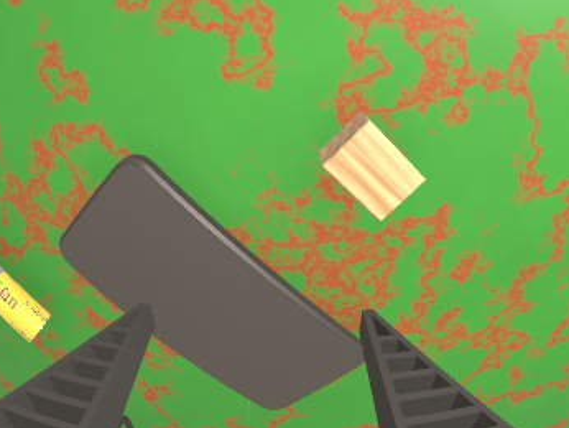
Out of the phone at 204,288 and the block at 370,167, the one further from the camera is the phone.
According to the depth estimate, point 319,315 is 6.3 inches from the camera.
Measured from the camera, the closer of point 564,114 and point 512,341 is point 564,114.
